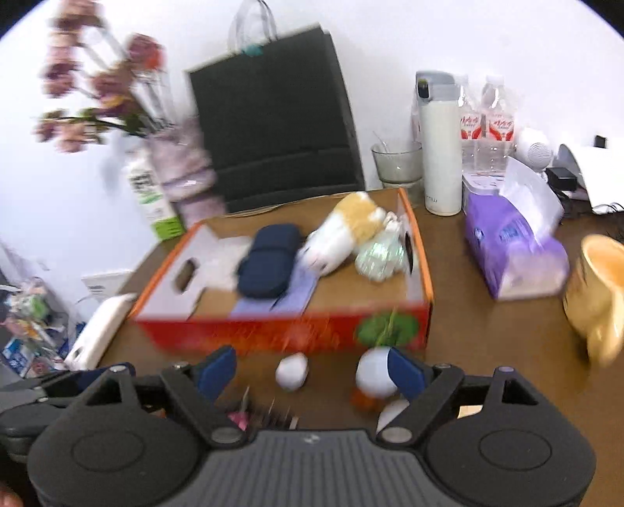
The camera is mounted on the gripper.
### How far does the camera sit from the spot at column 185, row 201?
0.525 m

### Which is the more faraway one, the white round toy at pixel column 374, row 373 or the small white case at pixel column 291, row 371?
The small white case

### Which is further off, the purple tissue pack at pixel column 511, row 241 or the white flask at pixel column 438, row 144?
The white flask

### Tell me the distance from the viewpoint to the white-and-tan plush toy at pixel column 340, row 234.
0.328 m

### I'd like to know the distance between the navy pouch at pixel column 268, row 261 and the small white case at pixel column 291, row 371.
0.159 m

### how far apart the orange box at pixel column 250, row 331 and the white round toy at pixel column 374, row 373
0.122 m

